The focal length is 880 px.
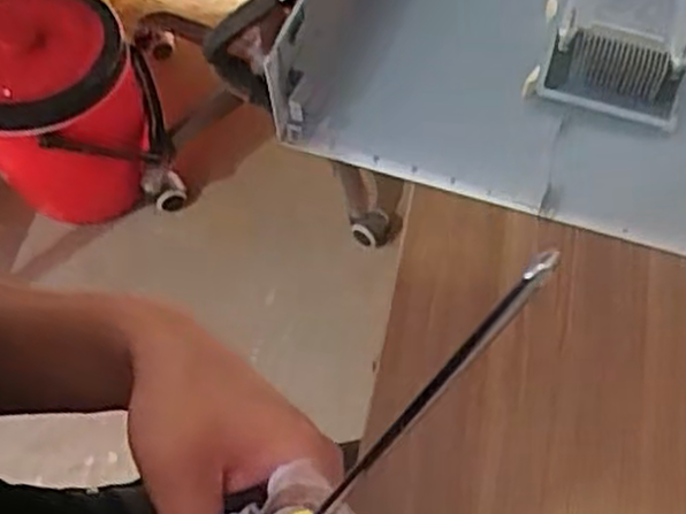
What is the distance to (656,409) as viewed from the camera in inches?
17.74

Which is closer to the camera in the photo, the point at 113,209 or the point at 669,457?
the point at 669,457

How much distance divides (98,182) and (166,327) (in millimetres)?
879

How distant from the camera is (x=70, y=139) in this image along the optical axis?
3.767ft

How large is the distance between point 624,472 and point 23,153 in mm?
965

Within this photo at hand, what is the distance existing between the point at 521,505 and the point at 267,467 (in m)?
0.158

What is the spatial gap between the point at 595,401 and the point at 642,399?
2.6 cm

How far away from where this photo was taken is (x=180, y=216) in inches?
52.48

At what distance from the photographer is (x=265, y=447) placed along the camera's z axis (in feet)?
1.097

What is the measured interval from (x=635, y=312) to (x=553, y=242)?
6.4 cm

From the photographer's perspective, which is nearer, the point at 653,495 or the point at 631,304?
the point at 653,495

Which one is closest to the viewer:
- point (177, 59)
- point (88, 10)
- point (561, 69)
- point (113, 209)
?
point (561, 69)

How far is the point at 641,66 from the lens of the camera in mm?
535

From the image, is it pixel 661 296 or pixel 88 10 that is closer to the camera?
pixel 661 296

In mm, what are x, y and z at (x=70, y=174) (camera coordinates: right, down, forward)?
(-341, -103, 1206)

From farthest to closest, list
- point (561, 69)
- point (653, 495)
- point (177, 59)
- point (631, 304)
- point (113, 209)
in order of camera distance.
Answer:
point (177, 59)
point (113, 209)
point (561, 69)
point (631, 304)
point (653, 495)

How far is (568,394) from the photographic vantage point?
1.501 feet

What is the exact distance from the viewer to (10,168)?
4.068 feet

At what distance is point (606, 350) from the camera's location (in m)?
0.470

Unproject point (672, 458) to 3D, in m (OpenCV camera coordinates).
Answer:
(0.171, 0.104, 0.433)

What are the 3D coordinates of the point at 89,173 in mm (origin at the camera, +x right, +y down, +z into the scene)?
(-316, -104, 1194)

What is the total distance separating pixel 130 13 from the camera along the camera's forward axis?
4.692 ft

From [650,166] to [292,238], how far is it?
2.708 ft
